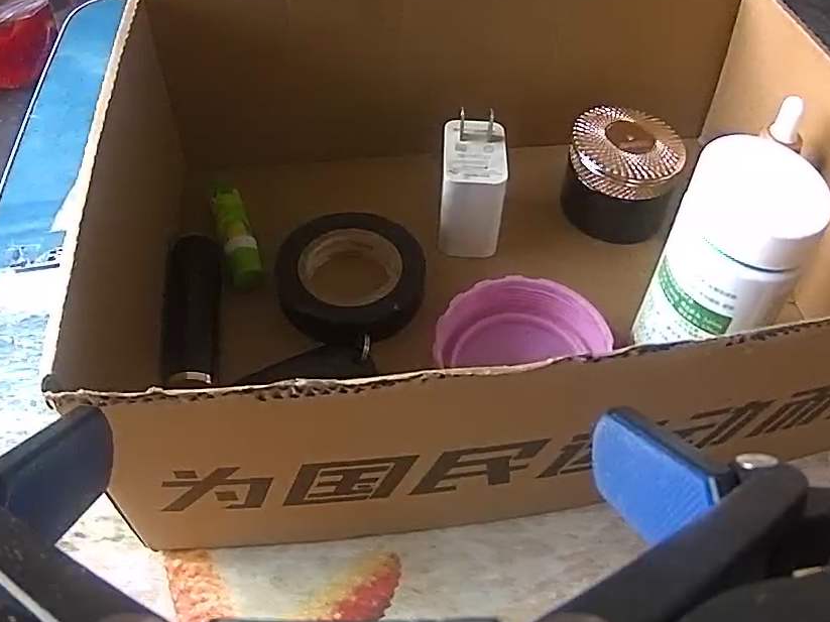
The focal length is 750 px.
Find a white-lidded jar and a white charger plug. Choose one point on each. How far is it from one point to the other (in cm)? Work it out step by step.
White-lidded jar: pixel (752, 212), depth ≈ 21.7 cm
White charger plug: pixel (473, 144), depth ≈ 33.2 cm
Gap in the image plane ≈ 8.1 cm
Depth gap = 33.2 - 21.7 = 11.5 cm
Total distance = √(gap in the image plane² + depth gap²) = √(8.1² + 11.5²) = 14.1 cm
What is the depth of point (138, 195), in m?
0.283
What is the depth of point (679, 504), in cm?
10.1
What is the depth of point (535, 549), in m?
0.252
